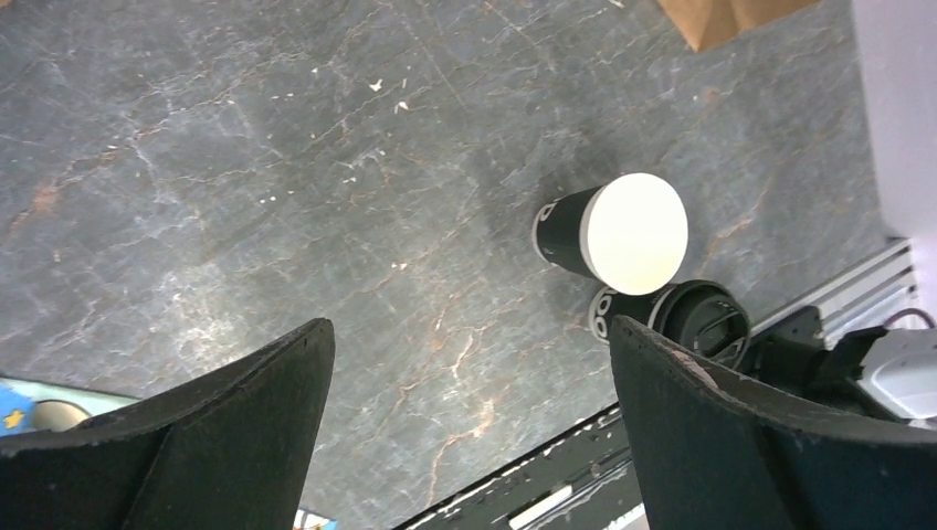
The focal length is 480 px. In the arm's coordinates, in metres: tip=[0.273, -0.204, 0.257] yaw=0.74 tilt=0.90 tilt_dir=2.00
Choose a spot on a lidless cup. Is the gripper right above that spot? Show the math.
Lidless cup: at (619, 233)
Spot straight below the gripper: (361, 278)
Error right in the picture: about 0.166 m
Error up in the picture: about 0.034 m
Picture right, in the arm's axes = (cos(yaw), sin(yaw)) = (cos(0.74), sin(0.74)) = (0.738, 0.674)
Picture up, in the arm's axes = (-sin(yaw), cos(yaw)) = (-0.674, 0.738)
Move = error right * picture right + error up * picture up = 0.166 * (0.738, 0.674) + 0.034 * (-0.674, 0.738) = (0.100, 0.137) m
New position = tip + move = (0.273, -0.204) + (0.100, 0.137) = (0.373, -0.067) m
Distance to move = sqrt(0.100^2 + 0.137^2) = 0.170 m
Lined up (within 0.02 m)? 0.170 >= 0.02, so no
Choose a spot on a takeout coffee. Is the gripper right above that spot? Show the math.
Takeout coffee: at (702, 320)
Spot straight below the gripper: (361, 278)
Error right in the picture: about 0.242 m
Error up in the picture: about -0.033 m
Picture right, in the arm's axes = (cos(yaw), sin(yaw)) = (cos(0.74), sin(0.74)) = (0.738, 0.674)
Picture up, in the arm's axes = (-sin(yaw), cos(yaw)) = (-0.674, 0.738)
Move = error right * picture right + error up * picture up = 0.242 * (0.738, 0.674) + (-0.033) * (-0.674, 0.738) = (0.201, 0.139) m
New position = tip + move = (0.273, -0.204) + (0.201, 0.139) = (0.474, -0.065) m
Distance to move = sqrt(0.201^2 + 0.139^2) = 0.244 m
Lined up (within 0.02 m)? 0.244 >= 0.02, so no
